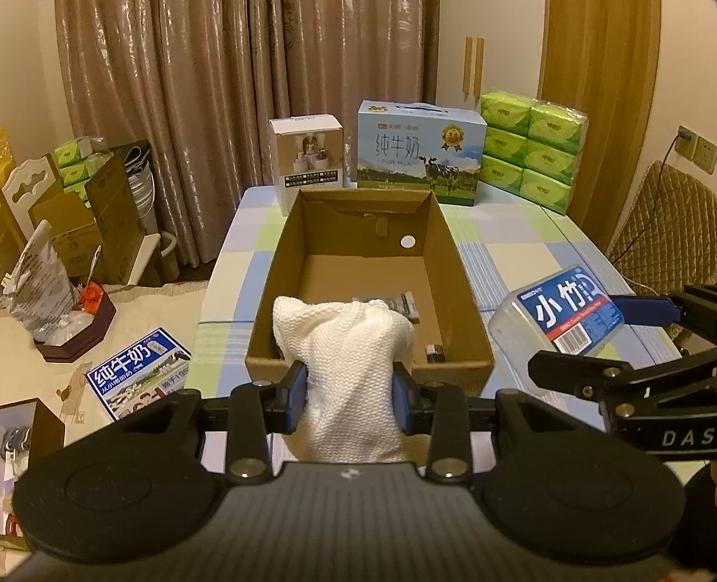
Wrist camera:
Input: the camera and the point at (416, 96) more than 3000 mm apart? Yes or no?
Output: no
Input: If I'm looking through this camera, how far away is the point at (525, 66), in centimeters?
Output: about 70.9 cm
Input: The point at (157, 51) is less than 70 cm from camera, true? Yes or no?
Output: no
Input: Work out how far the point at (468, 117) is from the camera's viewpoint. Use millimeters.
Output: about 655 mm
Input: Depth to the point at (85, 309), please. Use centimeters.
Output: about 77.9 cm
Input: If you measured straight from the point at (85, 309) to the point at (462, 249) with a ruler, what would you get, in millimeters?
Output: about 1013 mm
